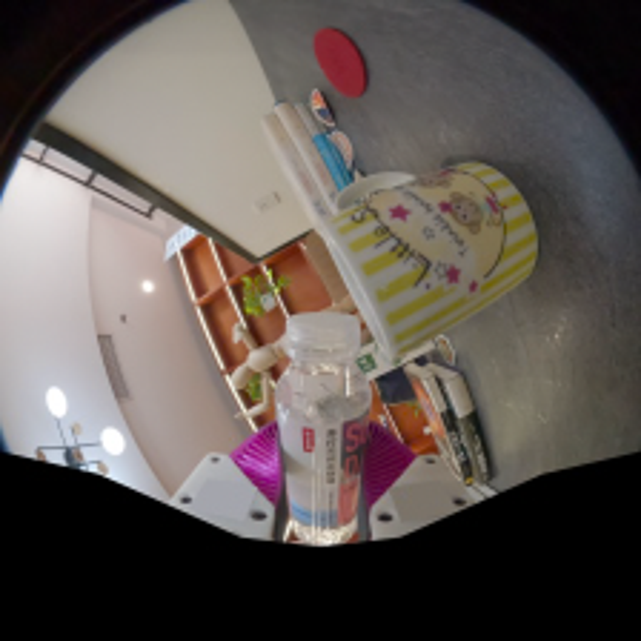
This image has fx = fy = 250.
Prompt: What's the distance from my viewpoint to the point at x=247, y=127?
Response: Approximately 0.47m

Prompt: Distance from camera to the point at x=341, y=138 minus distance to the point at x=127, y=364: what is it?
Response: Approximately -1.18m

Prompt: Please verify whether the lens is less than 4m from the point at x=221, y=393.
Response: Yes

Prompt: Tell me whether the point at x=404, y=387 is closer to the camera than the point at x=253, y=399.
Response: Yes

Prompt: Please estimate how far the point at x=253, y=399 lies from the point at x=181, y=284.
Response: Approximately 1.56m

